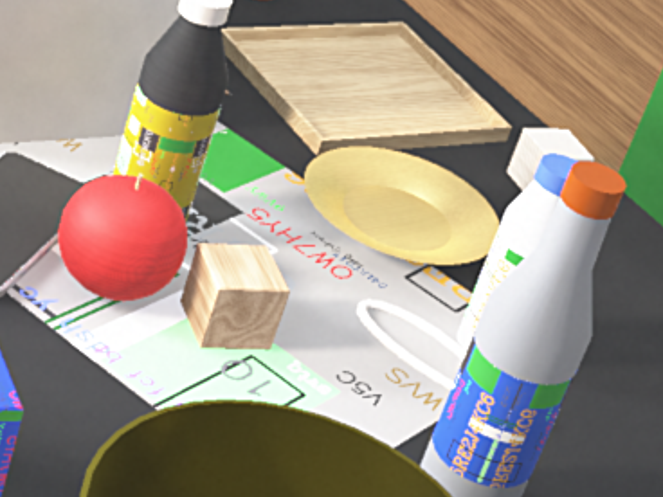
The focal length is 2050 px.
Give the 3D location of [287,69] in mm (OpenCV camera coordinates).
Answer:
(-34, -138, 1579)

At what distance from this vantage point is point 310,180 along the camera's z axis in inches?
56.00

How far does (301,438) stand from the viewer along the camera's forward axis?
1.040 metres

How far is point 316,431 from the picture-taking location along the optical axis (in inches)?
40.84

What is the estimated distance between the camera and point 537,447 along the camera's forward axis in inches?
45.26

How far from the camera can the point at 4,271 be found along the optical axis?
1244 millimetres

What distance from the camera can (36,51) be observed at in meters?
1.346

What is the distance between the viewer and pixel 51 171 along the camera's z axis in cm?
135.1

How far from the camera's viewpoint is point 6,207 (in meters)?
1.301

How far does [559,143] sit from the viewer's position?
1.523 metres
